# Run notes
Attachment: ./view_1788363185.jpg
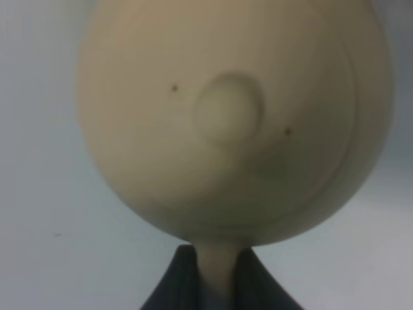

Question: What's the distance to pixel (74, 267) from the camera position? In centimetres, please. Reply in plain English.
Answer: I'd estimate 22.9 cm.

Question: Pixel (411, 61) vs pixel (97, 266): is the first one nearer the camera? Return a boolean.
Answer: true

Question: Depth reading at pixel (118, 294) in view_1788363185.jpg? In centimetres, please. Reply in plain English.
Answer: 22.9 cm.

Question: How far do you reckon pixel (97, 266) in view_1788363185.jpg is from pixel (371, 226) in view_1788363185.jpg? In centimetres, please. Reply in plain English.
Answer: 15.0 cm or so.

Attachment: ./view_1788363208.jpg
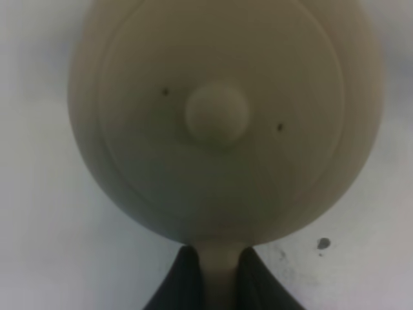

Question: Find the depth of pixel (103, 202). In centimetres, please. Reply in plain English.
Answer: I'd say 19.6 cm.

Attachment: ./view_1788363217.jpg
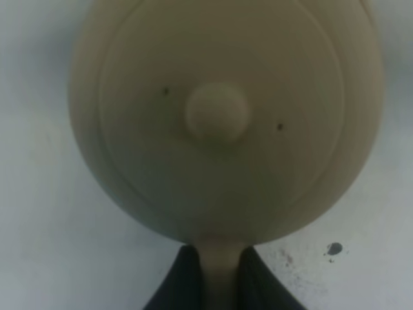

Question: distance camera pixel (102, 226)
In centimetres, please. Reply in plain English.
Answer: Approximately 17.7 cm.

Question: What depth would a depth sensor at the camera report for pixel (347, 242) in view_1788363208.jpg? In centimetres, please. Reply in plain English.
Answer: Approximately 18.6 cm.

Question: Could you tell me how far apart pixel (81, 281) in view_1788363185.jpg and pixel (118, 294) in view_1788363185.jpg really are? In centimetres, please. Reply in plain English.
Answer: Just about 2.3 cm.

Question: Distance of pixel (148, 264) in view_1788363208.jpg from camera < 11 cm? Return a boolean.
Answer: false

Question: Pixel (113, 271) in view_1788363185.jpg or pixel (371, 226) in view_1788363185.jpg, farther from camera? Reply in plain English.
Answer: Pixel (113, 271) in view_1788363185.jpg, by depth.

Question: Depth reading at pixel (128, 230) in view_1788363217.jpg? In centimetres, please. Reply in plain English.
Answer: 17.6 cm, roughly.

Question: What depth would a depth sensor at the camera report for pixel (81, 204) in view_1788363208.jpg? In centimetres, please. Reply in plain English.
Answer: That's 19.9 cm.

